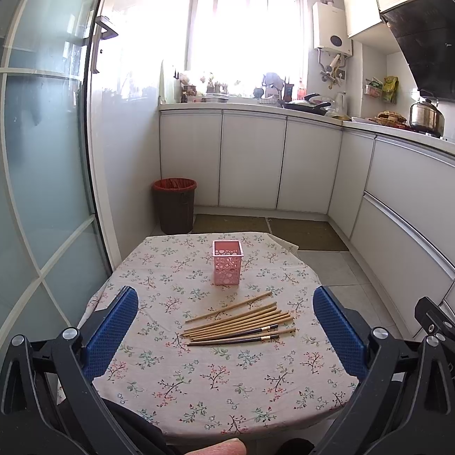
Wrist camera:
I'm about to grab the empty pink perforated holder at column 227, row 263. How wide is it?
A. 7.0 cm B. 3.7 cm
A. 7.0 cm
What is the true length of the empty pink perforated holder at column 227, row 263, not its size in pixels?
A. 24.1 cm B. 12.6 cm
B. 12.6 cm
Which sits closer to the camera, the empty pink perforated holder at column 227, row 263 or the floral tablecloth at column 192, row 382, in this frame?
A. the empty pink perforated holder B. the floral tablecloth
B. the floral tablecloth
